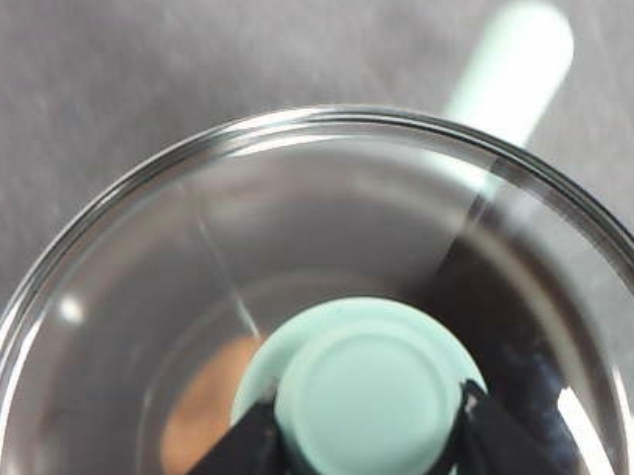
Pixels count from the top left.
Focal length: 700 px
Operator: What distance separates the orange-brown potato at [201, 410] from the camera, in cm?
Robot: Its depth is about 18.0 centimeters.
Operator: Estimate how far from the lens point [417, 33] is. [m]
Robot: That's 0.371 meters.
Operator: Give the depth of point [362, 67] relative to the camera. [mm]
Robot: Maybe 365 millimeters.
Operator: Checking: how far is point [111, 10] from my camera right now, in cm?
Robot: 37.6 centimeters from the camera.
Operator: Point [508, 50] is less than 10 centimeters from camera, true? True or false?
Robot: false
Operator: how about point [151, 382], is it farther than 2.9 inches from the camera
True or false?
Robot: true
